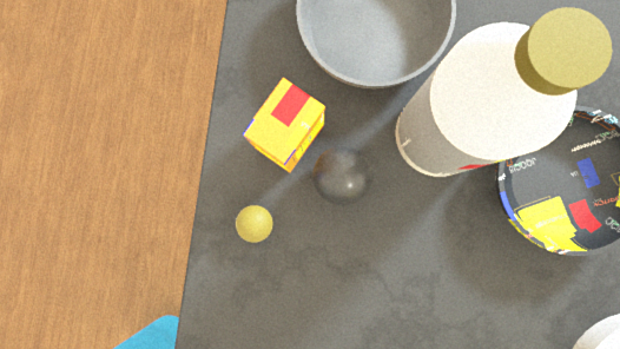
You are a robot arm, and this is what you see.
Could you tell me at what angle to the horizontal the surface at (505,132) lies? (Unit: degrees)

About 64°.

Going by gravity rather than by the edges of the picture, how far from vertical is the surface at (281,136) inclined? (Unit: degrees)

About 90°.

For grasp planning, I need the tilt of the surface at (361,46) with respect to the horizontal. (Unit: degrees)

About 0°.

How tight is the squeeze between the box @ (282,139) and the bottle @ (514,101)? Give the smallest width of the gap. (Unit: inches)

About 2 in.

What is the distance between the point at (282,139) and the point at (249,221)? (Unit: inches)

About 3 in.

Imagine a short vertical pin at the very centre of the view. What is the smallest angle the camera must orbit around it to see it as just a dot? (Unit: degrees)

About 4°.

